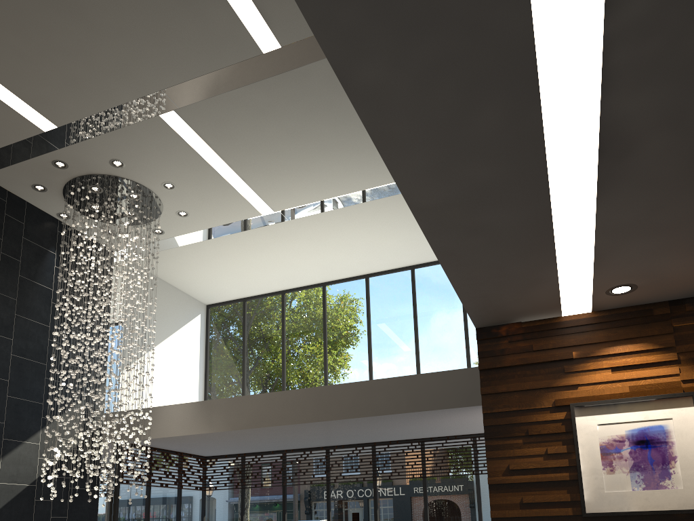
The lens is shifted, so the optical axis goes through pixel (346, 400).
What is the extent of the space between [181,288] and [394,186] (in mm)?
5015

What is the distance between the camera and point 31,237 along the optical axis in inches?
321

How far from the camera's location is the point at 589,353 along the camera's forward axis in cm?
406

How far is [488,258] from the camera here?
3261mm

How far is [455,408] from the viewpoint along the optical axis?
7.39m

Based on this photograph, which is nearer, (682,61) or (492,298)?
(682,61)

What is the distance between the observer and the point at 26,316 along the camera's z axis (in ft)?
26.0

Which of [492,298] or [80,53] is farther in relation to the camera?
[80,53]

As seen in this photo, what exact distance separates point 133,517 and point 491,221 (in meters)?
8.24

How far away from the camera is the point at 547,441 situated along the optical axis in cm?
407

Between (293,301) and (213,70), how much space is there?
5.55 m

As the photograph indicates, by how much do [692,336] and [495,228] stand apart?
1856 mm

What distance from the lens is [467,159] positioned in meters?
2.37

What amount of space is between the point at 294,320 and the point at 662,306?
7943 mm

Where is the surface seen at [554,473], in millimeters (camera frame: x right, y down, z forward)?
(1421, 498, 3999)

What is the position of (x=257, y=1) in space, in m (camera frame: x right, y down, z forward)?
(-0.79, -3.54, 5.18)

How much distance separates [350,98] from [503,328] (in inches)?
103

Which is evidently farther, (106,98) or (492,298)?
(106,98)

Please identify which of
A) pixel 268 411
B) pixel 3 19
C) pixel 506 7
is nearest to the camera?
pixel 506 7

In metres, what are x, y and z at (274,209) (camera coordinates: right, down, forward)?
(-1.07, -2.79, 8.55)

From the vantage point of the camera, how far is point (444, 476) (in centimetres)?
952

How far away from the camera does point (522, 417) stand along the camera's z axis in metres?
4.16

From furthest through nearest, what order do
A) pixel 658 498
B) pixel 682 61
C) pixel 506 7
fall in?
1. pixel 658 498
2. pixel 682 61
3. pixel 506 7
